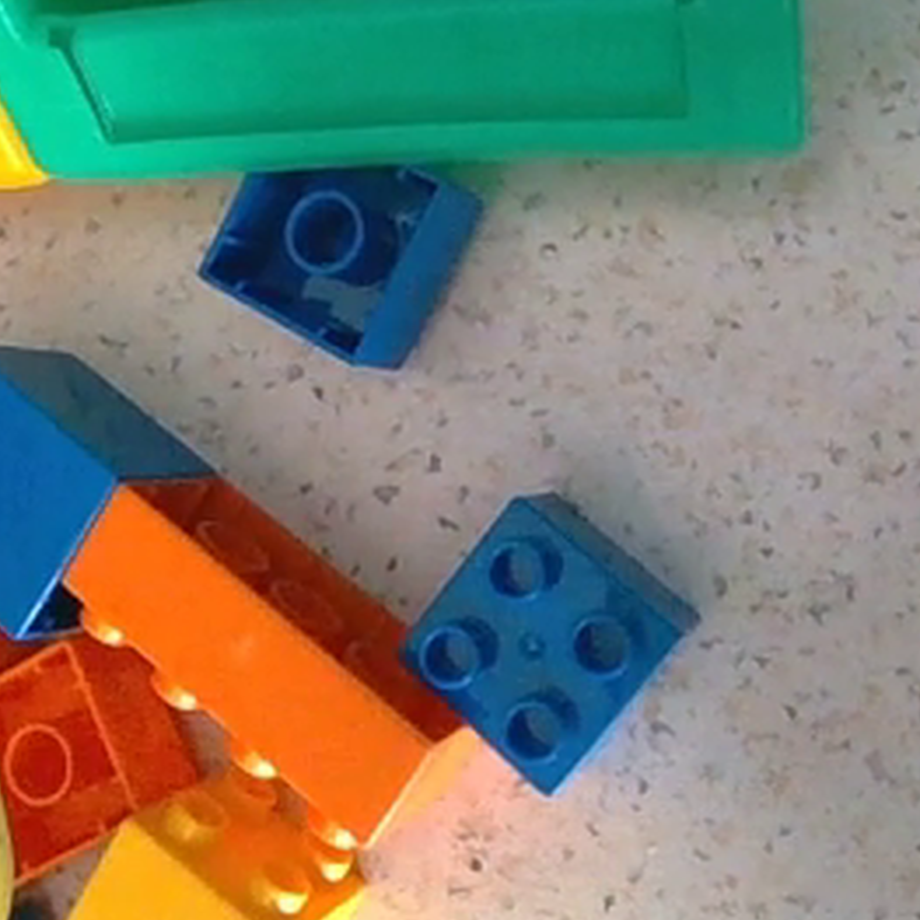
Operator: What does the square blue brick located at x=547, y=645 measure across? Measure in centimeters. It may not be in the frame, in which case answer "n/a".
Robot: Around 3.2 centimetres
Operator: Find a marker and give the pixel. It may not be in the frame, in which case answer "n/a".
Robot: n/a
